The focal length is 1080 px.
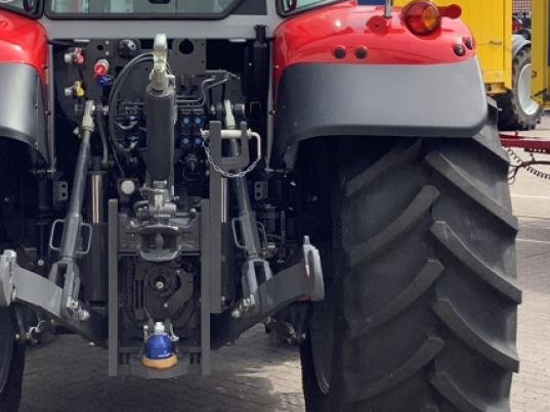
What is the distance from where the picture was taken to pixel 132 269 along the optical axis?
392cm

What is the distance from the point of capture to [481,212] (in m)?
3.75

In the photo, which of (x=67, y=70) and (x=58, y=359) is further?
(x=58, y=359)

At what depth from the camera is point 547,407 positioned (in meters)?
5.43

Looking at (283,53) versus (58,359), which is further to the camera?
(58,359)

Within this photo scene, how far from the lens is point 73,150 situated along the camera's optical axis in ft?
14.1

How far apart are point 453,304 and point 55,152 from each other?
1.67 m

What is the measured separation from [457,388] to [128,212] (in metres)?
1.31

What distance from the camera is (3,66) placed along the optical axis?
3.69 m

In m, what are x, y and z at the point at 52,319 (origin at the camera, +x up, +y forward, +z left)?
(-0.39, 3.72, 0.77)

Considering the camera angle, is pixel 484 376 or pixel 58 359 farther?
pixel 58 359

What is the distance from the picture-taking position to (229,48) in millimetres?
4326

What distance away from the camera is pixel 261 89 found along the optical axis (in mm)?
4287

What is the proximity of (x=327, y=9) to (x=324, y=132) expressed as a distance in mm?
891

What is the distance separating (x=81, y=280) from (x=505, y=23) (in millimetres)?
11856

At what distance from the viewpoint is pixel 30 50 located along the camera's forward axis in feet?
12.8

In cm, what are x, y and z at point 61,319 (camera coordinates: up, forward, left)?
(-39, 369, 73)

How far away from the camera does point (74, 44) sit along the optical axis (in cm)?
421

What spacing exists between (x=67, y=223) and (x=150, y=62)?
71cm

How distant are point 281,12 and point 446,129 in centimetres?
93

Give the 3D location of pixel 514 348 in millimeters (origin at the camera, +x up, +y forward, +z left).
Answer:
(-475, 3811, -802)
